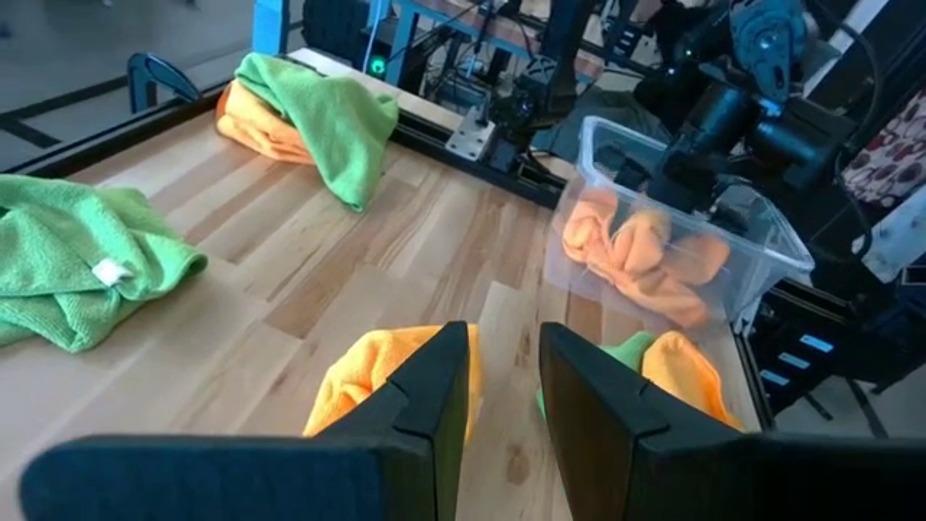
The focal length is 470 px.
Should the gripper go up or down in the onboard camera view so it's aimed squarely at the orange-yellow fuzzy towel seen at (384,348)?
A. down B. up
A
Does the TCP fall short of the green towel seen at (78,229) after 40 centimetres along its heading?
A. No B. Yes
A
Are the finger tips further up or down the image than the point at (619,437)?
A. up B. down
A
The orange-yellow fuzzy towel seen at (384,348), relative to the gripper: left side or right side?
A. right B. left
B
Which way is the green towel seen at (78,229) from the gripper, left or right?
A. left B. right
A
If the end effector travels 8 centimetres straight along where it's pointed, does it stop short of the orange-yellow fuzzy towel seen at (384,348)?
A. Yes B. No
A
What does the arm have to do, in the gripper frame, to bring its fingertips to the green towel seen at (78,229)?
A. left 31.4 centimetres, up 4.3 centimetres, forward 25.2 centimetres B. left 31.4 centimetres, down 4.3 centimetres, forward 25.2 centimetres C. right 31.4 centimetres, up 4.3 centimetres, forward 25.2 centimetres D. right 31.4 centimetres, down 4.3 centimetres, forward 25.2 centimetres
B
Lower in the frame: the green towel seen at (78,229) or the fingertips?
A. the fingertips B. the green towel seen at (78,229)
A
